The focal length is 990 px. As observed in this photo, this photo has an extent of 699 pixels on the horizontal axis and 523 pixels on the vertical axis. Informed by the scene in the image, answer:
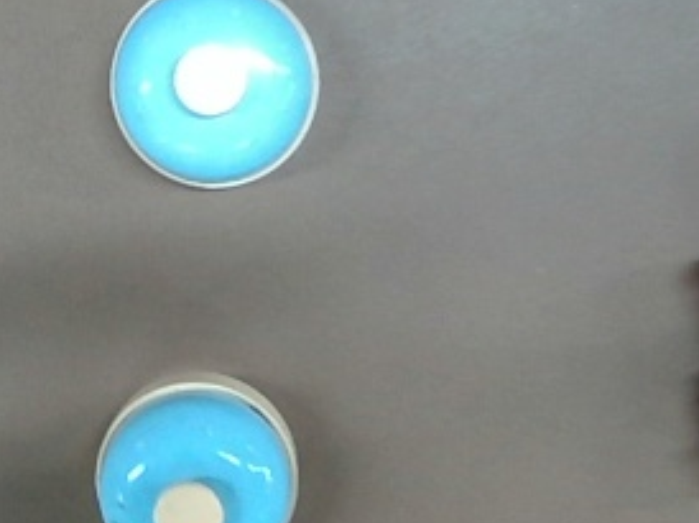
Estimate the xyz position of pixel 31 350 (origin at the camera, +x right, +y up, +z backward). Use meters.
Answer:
(-0.103, -0.029, -0.314)

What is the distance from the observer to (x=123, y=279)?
313 millimetres

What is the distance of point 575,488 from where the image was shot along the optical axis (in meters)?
0.331

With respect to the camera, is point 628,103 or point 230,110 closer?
point 230,110

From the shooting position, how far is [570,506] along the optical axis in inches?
13.07

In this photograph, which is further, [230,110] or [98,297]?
[98,297]

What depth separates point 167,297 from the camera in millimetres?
315

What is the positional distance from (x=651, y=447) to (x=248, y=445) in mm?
134

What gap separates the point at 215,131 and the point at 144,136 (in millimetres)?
22

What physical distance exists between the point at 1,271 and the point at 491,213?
15.8 centimetres

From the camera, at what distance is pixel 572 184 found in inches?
12.52

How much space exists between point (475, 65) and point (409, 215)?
5.2 centimetres

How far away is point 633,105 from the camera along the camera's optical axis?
0.316 meters

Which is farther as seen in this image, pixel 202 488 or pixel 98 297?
pixel 98 297

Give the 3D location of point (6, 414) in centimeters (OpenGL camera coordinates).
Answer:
(-11.2, -5.0, -31.6)

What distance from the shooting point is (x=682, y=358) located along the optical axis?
32.8 cm

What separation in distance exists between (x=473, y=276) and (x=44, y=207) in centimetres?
13.8

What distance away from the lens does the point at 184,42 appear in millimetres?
268

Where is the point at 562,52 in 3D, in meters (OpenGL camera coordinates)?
(0.066, 0.066, -0.312)

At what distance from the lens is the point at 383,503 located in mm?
328

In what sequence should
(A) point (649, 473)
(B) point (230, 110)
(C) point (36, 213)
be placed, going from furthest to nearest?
(A) point (649, 473), (C) point (36, 213), (B) point (230, 110)

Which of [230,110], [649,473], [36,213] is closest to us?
[230,110]

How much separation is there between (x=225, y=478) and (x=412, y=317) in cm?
7.9
